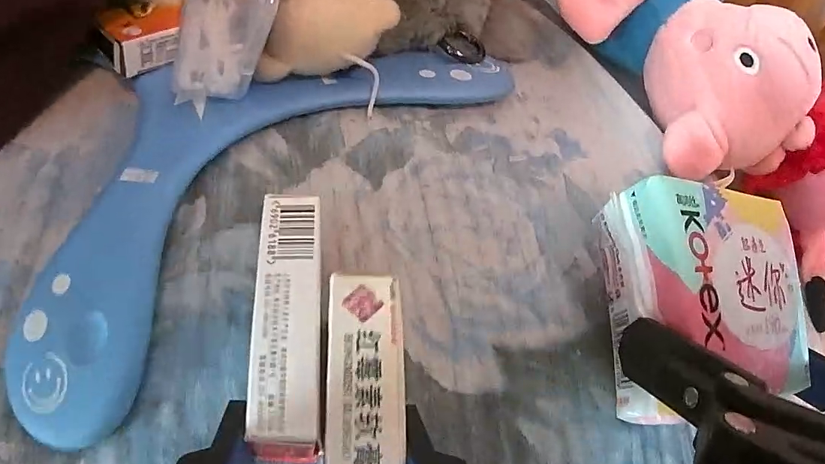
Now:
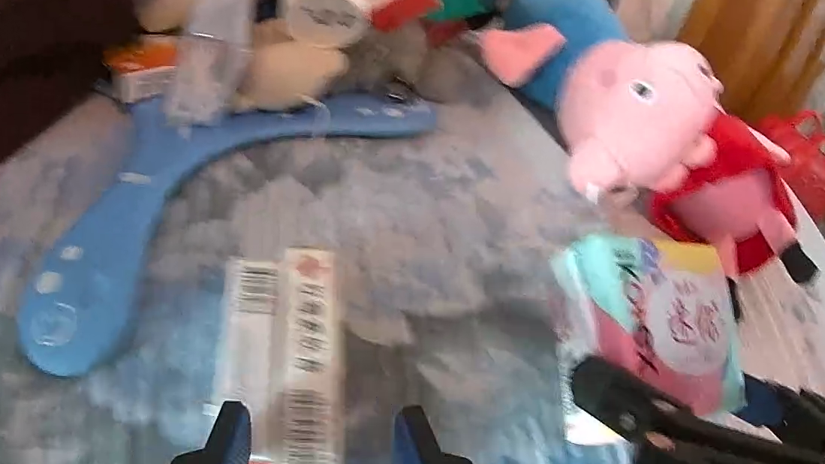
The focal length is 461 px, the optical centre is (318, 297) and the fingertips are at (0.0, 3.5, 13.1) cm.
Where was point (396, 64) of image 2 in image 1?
[457, 16]
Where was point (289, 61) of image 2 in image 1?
[328, 11]
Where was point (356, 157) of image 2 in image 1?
[419, 132]
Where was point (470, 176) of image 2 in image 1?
[556, 155]
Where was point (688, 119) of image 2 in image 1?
[796, 98]
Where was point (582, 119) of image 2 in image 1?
[678, 88]
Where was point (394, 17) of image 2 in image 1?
out of view
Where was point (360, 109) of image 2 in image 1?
[419, 72]
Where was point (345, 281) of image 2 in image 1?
[419, 304]
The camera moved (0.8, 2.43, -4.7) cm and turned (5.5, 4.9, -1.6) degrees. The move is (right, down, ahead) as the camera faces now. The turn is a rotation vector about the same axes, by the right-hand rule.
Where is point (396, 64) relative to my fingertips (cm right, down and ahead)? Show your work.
Match in image 1: (457, 16)
Lens distortion: too large to triangulate
Depth by eye ≈ 25.2 cm
Right of the camera ≈ 4.7 cm
Down from the camera ≈ -14.1 cm
From the fingertips = (right, down, depth) - fingertips = (4.7, -14.1, 25.2) - (0.0, 3.5, 13.1) = (4.7, -17.6, 12.1) cm
Between the fingers? no
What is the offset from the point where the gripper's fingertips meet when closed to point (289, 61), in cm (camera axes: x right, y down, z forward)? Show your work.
Match in image 1: (328, 11)
Lens distortion: too large to triangulate
Depth by eye ≈ 22.1 cm
Right of the camera ≈ -1.5 cm
Down from the camera ≈ -12.5 cm
From the fingertips = (right, down, depth) - fingertips = (-1.5, -12.5, 22.1) - (0.0, 3.5, 13.1) = (-1.5, -16.0, 9.0) cm
Between the fingers? no
